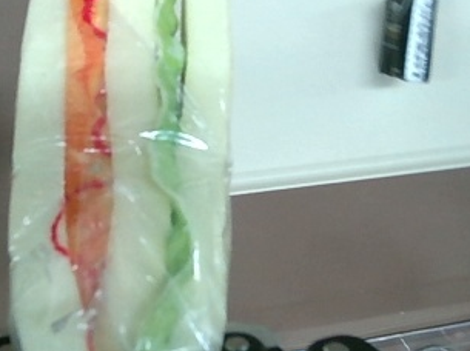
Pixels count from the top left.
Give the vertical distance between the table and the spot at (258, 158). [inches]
0.0

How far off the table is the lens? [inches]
21.1

